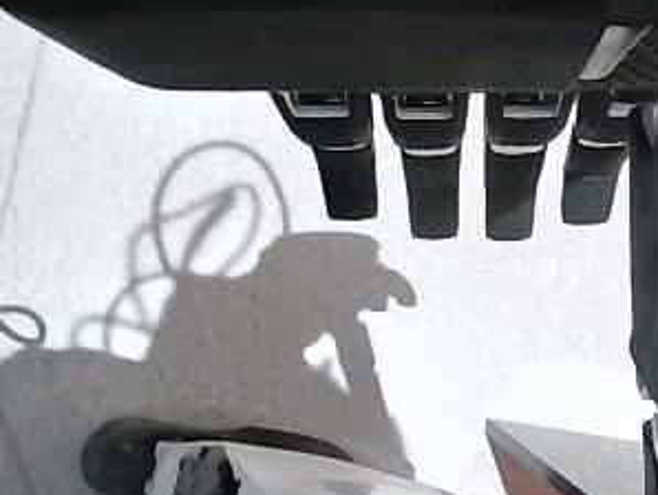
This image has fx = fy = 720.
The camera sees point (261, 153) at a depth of 59 centimetres.
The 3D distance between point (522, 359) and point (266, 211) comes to 24 centimetres.
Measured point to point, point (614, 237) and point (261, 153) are 30 centimetres apart.
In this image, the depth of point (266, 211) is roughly 58 centimetres.
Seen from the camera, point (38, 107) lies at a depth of 59 centimetres.
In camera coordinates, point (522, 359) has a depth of 58 centimetres.
